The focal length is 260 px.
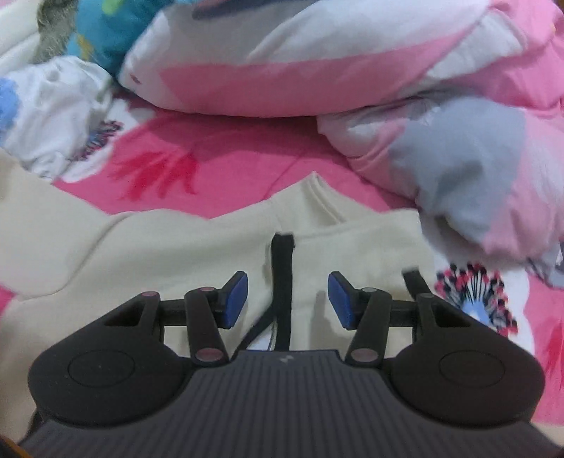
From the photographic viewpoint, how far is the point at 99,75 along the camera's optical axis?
0.294m

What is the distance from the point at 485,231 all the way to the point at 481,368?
0.202 metres

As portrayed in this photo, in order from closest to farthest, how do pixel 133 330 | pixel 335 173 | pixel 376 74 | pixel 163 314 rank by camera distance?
pixel 133 330 < pixel 163 314 < pixel 376 74 < pixel 335 173

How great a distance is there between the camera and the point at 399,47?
177 millimetres

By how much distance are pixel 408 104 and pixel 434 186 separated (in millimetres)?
91

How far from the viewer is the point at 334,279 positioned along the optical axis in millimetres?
124

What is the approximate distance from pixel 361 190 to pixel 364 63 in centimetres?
14.6

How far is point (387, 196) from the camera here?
290 mm

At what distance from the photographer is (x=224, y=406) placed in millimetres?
43

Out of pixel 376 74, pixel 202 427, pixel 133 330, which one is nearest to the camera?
pixel 202 427

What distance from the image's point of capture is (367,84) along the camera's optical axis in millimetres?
215

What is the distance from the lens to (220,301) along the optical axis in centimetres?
9.8

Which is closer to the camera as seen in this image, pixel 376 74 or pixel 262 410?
pixel 262 410

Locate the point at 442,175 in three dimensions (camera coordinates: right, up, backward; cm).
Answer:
(14.6, 5.5, -21.3)

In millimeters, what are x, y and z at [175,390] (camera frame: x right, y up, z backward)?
(-24, -34, -45)

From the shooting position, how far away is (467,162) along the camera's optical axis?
19.8 centimetres

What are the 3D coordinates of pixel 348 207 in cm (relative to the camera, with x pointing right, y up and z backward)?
(5.8, 2.5, -24.9)

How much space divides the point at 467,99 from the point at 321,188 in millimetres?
190

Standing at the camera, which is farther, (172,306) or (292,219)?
(292,219)

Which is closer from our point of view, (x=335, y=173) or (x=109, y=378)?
(x=109, y=378)

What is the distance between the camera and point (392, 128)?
0.242 metres

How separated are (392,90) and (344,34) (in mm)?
72

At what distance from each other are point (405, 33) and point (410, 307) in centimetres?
23.4
